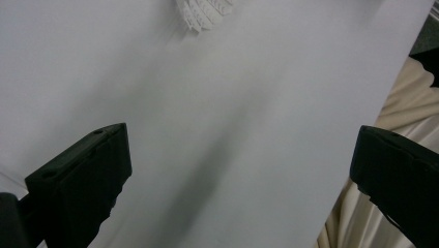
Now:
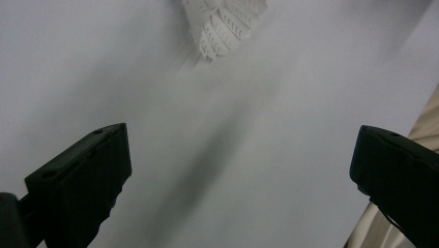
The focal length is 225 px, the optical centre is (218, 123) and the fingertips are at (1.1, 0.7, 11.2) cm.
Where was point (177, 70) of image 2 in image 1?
[166, 42]
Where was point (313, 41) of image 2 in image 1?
[290, 17]
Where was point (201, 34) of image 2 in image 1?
[186, 8]
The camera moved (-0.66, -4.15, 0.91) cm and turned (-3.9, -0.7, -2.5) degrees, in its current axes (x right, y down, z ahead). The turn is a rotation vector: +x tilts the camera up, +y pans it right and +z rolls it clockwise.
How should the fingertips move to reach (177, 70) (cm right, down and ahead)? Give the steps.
Match in image 1: (166, 42)
Lens distortion: small
Without the rotation = (166, 42) rotated by (3.9, 0.7, 2.5) degrees = (171, 22)
Disparity in y = 22 - 70 = -48 px
Pixels from centre = 22 - 123 = -101 px
Depth = (focal length * move down - pixels from centre * move ahead) / disparity = (225 * (-4.15) - (-101) * 0.91) / (-48) = (-933.75 - (-91.91)) / (-48) = -841.84 / (-48) = 17.5 cm
Right of the camera = (x - centre x) * depth / focal length = (177 - 218) * 17.5 / 225 = -3.2 cm
Down from the camera = (y - centre y) * depth / focal length = (70 - 123) * 17.5 / 225 = -4.1 cm
Offset = (right, down, depth) - fingertips = (-3.2, -4.1, 17.5) - (1.1, 0.7, 11.2) = (-4.3, -4.8, 6.3) cm
Would closing now pinch that exact spot? no
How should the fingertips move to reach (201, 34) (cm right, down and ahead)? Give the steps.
Match in image 1: (186, 8)
Lens distortion: small
Without the rotation = (186, 8) rotated by (3.9, 0.7, 2.5) degrees = (193, -13)
Disparity in y = -13 - 34 = -47 px
Pixels from centre = -13 - 123 = -136 px
Depth = (focal length * move down - pixels from centre * move ahead) / disparity = (225 * (-4.15) - (-136) * 0.91) / (-47) = (-933.75 - (-123.76)) / (-47) = -809.99 / (-47) = 17.2 cm
Right of the camera = (x - centre x) * depth / focal length = (201 - 218) * 17.2 / 225 = -1.3 cm
Down from the camera = (y - centre y) * depth / focal length = (34 - 123) * 17.2 / 225 = -6.8 cm
Offset = (right, down, depth) - fingertips = (-1.3, -6.8, 17.2) - (1.1, 0.7, 11.2) = (-2.4, -7.5, 6.0) cm
Would closing now pinch that exact spot? no
